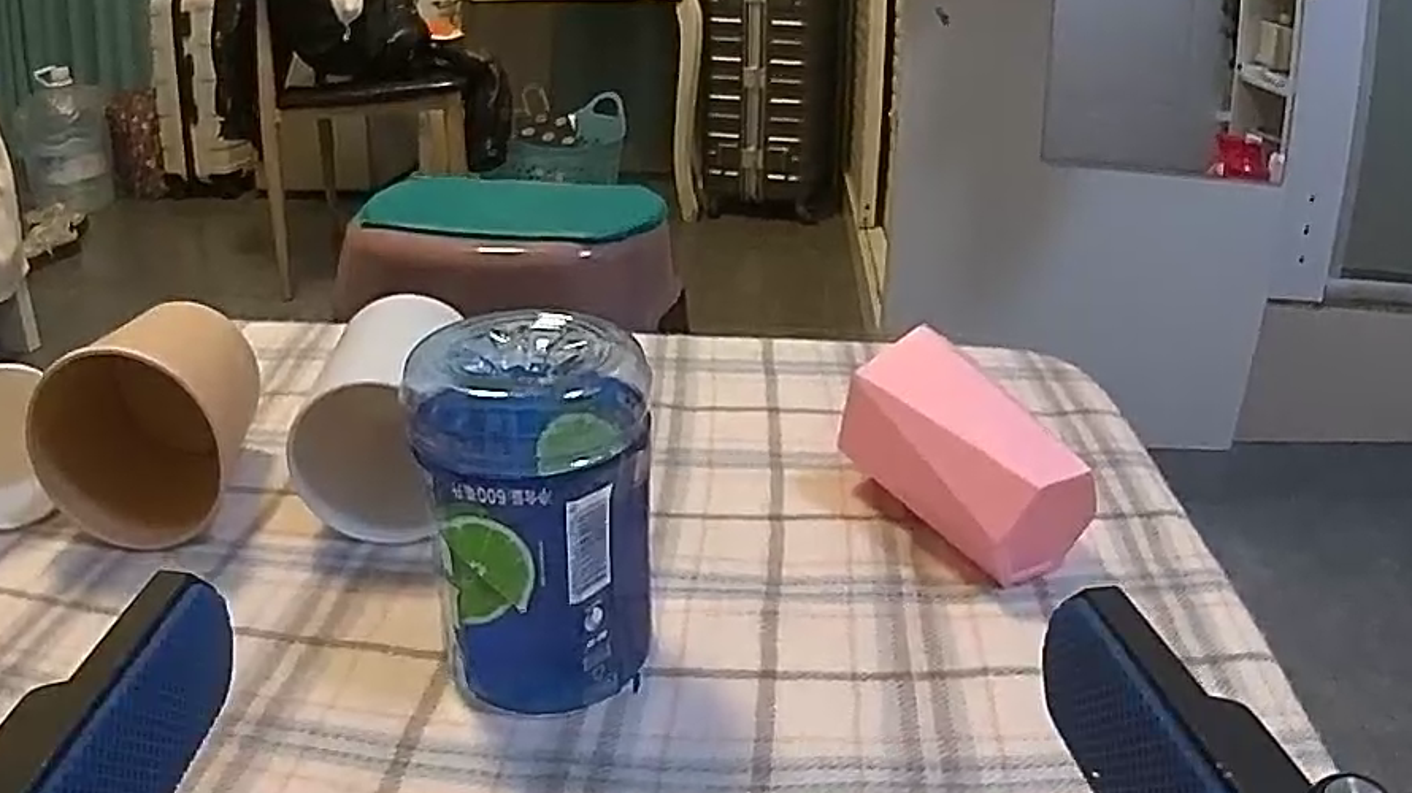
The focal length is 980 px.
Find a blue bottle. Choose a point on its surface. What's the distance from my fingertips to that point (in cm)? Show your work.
Where the fingertips would meet: pixel (650, 571), depth ≈ 12.9 cm
Blue bottle: pixel (524, 408), depth ≈ 25.4 cm
Ahead = object depth − fingertip depth = 25.4 − 12.9 = 12.5 cm
Right of the fingertips ≈ -3.2 cm
Down from the fingertips ≈ -0.9 cm
Distance = √(ahead² + right² + down²) = √(12.5² + (-3.2)² + (-0.9)²) = 12.9 cm
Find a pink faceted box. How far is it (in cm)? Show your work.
Location: (928, 429)
Edge pixels: (916, 515), (1016, 402)
Size in pixels = √((1016 − 916)² + (515 − 402)²) = 151 px
Physical size ≈ 5.7 cm
Distance = focal length × physical size / size in pixels = 980 × 5.7 / 151 = 37.0 cm
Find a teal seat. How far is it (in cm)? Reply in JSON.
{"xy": [462, 206], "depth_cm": 98.6}
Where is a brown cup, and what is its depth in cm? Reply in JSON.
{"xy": [135, 429], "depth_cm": 41.1}
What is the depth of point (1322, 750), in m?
0.231
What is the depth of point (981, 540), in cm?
32.7
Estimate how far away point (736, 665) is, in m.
0.303
